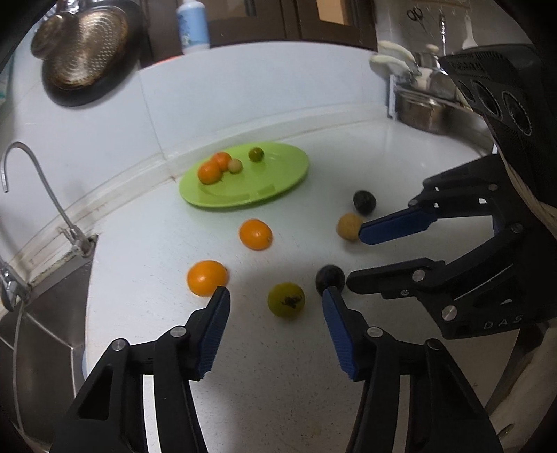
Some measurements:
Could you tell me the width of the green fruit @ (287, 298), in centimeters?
2.8
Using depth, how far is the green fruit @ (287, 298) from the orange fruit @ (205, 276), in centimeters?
7.4
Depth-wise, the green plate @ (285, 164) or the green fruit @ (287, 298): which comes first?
green fruit
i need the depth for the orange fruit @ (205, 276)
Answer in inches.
6.9
